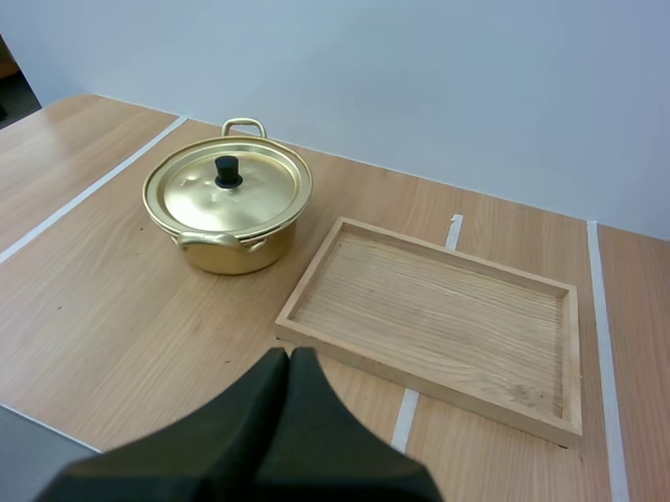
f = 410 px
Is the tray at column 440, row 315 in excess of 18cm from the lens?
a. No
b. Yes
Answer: b
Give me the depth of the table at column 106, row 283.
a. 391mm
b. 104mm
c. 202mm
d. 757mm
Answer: a
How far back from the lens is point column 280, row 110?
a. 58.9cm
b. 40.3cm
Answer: a
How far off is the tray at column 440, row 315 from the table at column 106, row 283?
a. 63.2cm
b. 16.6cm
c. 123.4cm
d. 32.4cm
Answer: d
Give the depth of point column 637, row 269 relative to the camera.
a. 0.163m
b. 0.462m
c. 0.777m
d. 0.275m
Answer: b
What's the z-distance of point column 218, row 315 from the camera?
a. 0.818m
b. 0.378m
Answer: b
